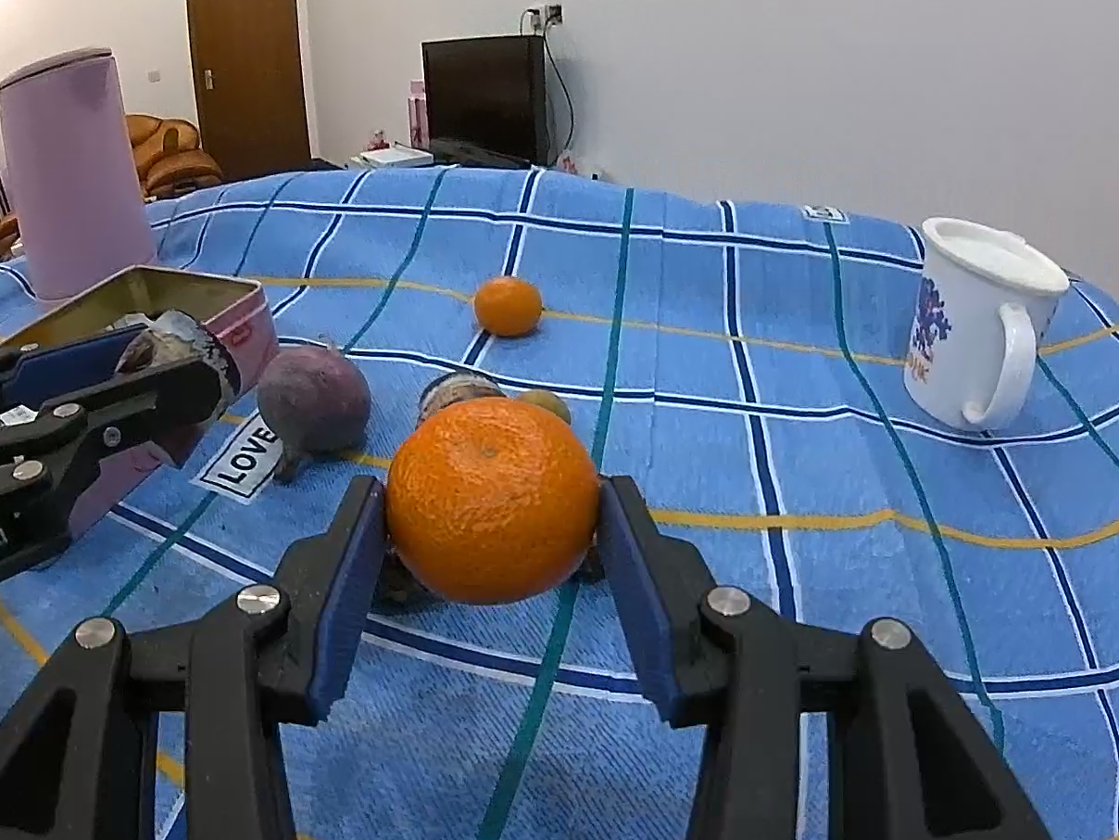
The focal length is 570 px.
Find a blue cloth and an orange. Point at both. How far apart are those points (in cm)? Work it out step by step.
Blue cloth: at (695, 337), depth ~ 33.3 cm
Orange: at (494, 489), depth ~ 10.5 cm
Gap across the image ~ 13.0 cm
Depth gap = 33.3 - 10.5 = 22.8 cm
Distance = sqrt(gap across the image**2 + depth gap**2) = sqrt(13.0**2 + 22.8**2) = 26.2 cm
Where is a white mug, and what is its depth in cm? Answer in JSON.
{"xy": [962, 317], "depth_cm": 21.6}
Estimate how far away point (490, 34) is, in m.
2.02
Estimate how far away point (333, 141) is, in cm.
394.4
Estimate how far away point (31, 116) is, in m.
0.34
